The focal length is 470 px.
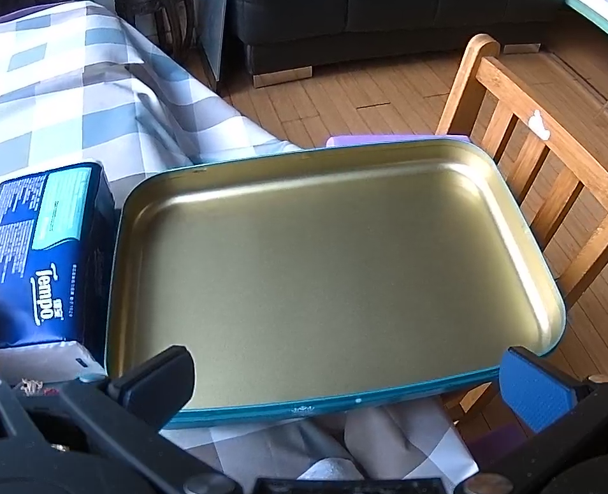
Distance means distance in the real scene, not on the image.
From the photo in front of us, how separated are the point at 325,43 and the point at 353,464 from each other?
1001 millimetres

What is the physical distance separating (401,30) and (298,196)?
2.992 ft

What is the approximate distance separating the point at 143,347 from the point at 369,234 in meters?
0.184

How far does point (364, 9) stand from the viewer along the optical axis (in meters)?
1.001

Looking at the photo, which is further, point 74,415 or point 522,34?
point 522,34

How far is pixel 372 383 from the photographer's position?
0.286 m

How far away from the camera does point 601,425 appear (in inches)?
2.62

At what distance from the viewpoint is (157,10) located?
1.031 m

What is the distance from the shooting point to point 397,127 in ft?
3.429

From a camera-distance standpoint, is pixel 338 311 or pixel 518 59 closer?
pixel 338 311

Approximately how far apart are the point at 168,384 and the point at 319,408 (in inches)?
6.30

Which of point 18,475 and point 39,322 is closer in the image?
point 18,475

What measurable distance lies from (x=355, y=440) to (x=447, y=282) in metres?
0.129

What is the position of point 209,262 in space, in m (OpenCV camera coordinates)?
(-0.069, 0.011, 0.345)

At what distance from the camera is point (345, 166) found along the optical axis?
1.268 feet

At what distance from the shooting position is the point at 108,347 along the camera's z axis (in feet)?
0.885

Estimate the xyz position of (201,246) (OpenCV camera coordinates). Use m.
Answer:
(-0.078, 0.000, 0.354)

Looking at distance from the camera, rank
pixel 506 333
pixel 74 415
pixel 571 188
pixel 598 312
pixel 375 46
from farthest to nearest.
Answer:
pixel 375 46, pixel 598 312, pixel 571 188, pixel 506 333, pixel 74 415

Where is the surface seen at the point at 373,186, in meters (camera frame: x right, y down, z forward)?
(0.057, -0.050, 0.385)

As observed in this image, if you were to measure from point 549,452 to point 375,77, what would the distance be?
47.86 inches

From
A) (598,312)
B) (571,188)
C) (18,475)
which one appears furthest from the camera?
(598,312)

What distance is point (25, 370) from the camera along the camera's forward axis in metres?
0.258

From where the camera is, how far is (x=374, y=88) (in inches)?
44.92
